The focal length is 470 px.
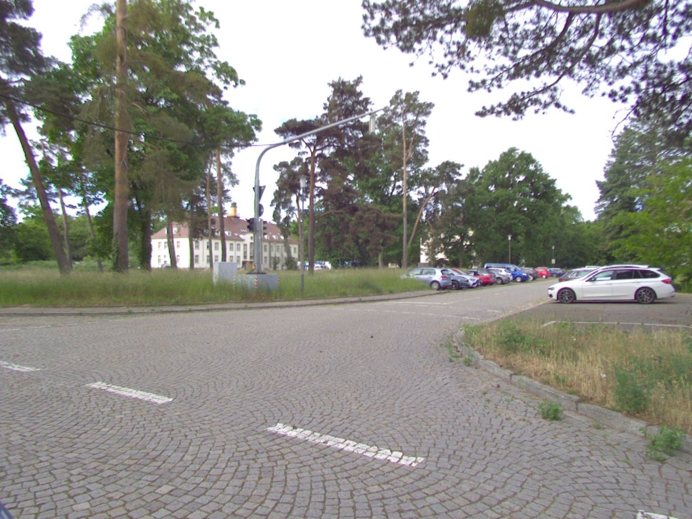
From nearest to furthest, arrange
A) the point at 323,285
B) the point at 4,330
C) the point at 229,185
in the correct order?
1. the point at 4,330
2. the point at 323,285
3. the point at 229,185

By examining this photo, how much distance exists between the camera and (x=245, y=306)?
1857 cm

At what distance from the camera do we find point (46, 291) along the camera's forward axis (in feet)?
56.3

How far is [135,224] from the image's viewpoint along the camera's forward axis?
27823 millimetres

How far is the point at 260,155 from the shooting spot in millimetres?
20355

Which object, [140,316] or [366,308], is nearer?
[140,316]

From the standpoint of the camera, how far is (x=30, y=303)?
656 inches

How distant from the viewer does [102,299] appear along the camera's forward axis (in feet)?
57.5

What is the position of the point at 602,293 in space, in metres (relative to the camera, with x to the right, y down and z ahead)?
(10.40, 1.35, 19.12)

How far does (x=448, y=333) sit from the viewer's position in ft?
36.9

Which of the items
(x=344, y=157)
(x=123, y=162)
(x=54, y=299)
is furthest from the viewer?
(x=344, y=157)

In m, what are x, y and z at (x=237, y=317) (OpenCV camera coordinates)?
(-3.43, 1.76, 14.78)

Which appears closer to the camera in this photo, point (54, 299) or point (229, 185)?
point (54, 299)

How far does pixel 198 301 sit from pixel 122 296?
9.13ft

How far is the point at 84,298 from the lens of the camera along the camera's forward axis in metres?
17.5

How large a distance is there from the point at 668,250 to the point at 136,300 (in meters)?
27.2

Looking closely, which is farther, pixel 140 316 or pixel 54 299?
pixel 54 299

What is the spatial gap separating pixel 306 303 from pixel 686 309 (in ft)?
45.4

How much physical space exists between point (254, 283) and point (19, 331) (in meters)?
9.05

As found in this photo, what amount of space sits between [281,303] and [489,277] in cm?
2618

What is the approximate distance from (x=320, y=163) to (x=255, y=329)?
2456 centimetres

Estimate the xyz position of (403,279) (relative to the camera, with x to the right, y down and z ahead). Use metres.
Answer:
(3.46, 1.20, 28.51)

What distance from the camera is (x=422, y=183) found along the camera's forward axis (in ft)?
259
